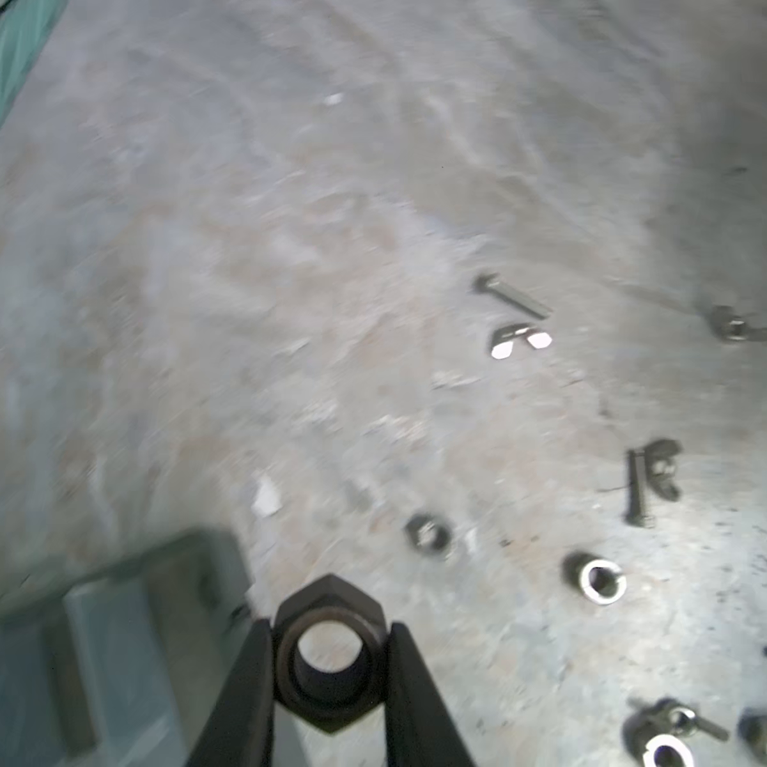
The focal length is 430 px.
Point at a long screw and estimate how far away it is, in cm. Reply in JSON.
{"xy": [488, 283], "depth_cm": 24.2}
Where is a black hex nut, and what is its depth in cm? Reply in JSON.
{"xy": [351, 688], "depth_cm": 9.1}
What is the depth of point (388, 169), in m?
0.27
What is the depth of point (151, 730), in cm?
20.0
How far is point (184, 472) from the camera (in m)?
0.25
